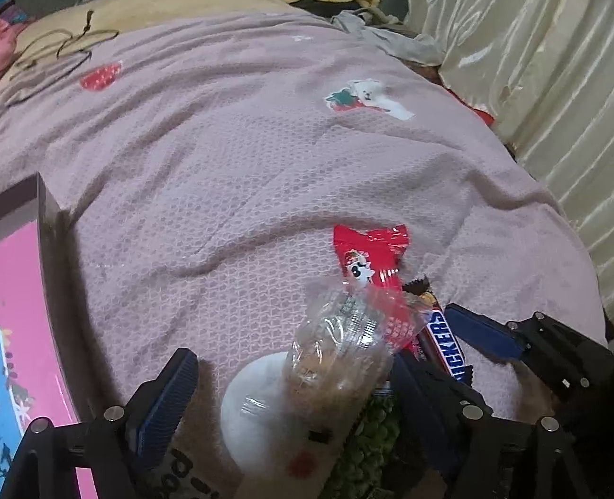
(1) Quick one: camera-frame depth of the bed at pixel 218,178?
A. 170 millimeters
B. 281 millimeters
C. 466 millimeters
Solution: A
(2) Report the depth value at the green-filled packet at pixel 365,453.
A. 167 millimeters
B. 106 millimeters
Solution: B
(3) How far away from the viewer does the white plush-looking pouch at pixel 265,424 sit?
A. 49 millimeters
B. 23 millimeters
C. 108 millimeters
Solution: C
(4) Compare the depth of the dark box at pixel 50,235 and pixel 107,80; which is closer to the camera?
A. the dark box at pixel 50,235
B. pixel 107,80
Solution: A
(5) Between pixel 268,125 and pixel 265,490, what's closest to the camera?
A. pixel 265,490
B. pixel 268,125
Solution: A
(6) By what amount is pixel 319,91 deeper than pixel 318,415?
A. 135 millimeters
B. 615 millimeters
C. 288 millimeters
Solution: A
